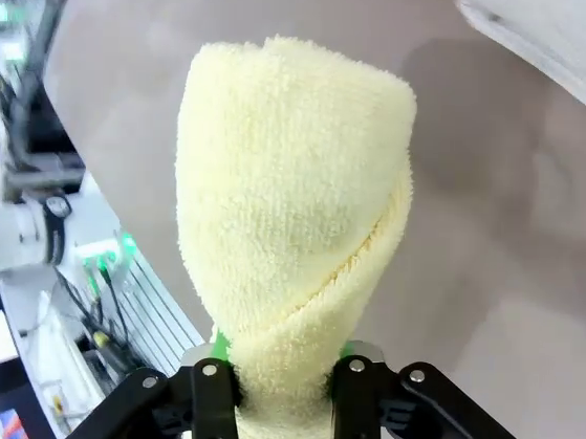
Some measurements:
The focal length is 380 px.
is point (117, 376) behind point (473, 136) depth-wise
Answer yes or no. yes
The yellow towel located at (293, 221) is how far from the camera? 92mm
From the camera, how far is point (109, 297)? 669mm
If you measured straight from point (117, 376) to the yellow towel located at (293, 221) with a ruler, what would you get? 792mm
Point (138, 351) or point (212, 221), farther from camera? point (138, 351)
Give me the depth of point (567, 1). 79mm
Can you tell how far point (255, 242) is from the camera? 96mm
